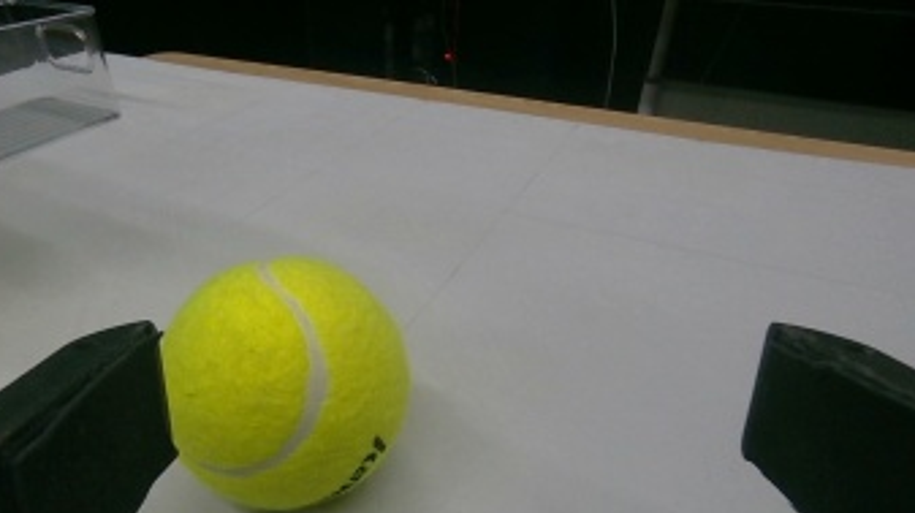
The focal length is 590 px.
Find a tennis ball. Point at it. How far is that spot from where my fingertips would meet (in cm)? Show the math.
Where the fingertips would meet: at (453, 359), depth ≈ 11.2 cm
Tennis ball: at (286, 356), depth ≈ 13.0 cm
Ahead = object depth - fingertip depth = 13.0 - 11.2 = 1.8 cm
Right of the fingertips ≈ -3.5 cm
Down from the fingertips ≈ 0.0 cm
Total distance = sqrt(ahead^2 + right^2 + down^2) = sqrt(1.8^2 + (-3.5)^2 + 0.0^2) = 3.9 cm
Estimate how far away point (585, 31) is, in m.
1.49
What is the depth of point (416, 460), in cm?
18.0
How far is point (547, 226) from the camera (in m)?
0.29
